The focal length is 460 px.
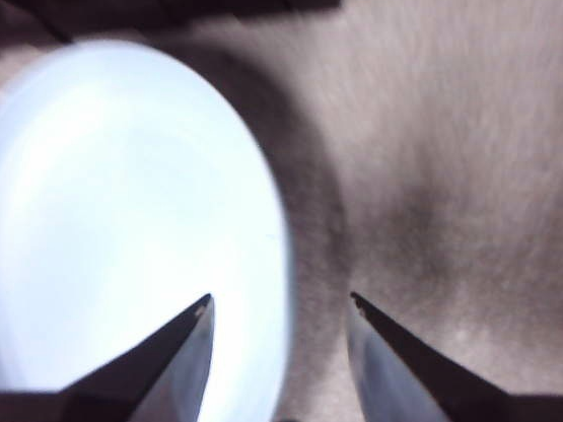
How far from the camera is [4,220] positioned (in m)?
0.246

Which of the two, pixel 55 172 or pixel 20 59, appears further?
pixel 20 59

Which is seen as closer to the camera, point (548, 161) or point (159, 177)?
point (548, 161)

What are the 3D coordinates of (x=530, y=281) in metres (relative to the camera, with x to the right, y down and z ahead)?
(0.076, 0.022, 0.140)

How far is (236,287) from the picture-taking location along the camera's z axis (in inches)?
7.21

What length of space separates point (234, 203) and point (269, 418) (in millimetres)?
83

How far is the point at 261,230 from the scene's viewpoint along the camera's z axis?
0.180m

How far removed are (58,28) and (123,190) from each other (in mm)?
86

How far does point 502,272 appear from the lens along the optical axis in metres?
0.144

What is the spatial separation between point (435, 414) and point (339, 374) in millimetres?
91

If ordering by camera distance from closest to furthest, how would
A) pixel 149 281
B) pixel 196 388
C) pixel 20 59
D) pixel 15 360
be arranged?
pixel 196 388
pixel 149 281
pixel 15 360
pixel 20 59

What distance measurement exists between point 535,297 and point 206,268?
0.120 metres

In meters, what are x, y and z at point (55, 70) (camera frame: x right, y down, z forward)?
(-0.109, -0.068, 0.222)

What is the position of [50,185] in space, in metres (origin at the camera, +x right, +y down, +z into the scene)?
(-0.119, -0.013, 0.237)

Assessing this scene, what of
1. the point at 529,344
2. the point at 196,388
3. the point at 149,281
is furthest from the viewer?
the point at 149,281

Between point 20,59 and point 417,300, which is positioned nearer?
point 417,300

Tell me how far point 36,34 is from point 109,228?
106 millimetres

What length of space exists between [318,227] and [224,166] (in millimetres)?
48

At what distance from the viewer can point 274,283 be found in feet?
0.576

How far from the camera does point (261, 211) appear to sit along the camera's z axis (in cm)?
18.0

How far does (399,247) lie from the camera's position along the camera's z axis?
15.9cm

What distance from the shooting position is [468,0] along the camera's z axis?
156 millimetres

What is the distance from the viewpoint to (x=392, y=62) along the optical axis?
0.166 metres
